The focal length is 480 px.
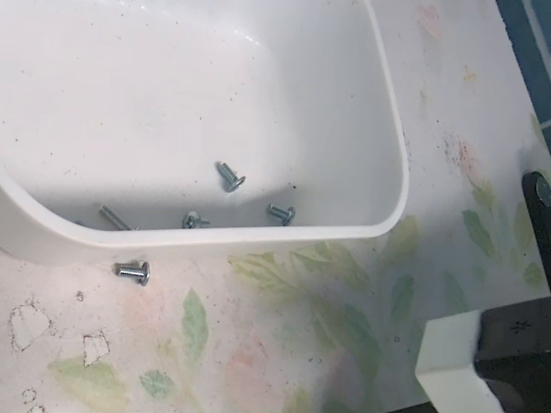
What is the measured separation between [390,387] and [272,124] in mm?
188

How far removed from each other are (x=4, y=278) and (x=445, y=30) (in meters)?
0.506

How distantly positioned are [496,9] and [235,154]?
18.65 inches

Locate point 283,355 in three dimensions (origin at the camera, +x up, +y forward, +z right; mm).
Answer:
(-85, 307, 5)

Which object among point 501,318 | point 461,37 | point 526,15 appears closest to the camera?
point 501,318

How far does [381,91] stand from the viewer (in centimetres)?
32.0

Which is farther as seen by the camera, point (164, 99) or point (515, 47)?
point (515, 47)

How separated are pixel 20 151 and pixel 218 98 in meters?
0.140

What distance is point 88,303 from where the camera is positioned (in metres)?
0.221

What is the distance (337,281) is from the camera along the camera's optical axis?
0.363 metres

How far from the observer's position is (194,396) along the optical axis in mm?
250

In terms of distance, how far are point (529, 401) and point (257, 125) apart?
0.206m

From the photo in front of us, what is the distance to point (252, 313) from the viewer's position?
0.299 meters

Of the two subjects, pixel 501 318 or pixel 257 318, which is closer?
pixel 501 318

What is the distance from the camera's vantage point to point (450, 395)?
8.42 inches

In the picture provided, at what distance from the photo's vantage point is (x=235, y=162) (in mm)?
321

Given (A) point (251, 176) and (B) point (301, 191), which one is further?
(B) point (301, 191)

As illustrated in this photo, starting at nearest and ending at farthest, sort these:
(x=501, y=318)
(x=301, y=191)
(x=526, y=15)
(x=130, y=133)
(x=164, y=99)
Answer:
(x=501, y=318)
(x=130, y=133)
(x=164, y=99)
(x=301, y=191)
(x=526, y=15)

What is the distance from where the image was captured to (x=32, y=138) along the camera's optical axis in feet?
0.732

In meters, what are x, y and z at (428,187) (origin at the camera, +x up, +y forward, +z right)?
(0.009, 0.487, 0.117)

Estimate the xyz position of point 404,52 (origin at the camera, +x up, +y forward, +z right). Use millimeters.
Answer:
(118, 521, 98)

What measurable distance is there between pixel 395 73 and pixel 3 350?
0.405 m

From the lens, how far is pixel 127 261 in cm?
24.2
